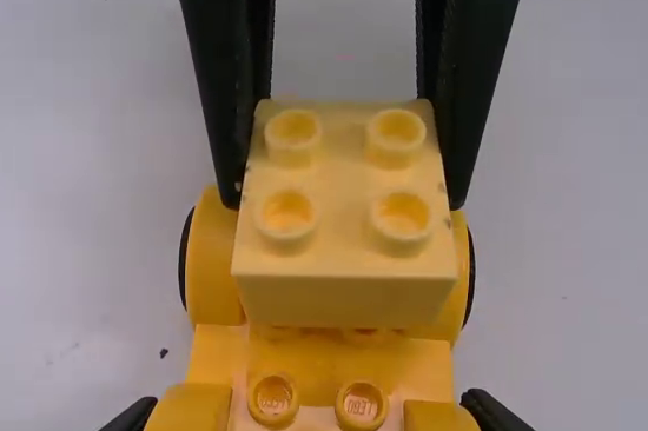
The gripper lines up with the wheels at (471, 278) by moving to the right.
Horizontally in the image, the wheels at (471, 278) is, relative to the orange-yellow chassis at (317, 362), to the right.
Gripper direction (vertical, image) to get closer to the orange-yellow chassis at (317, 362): up.
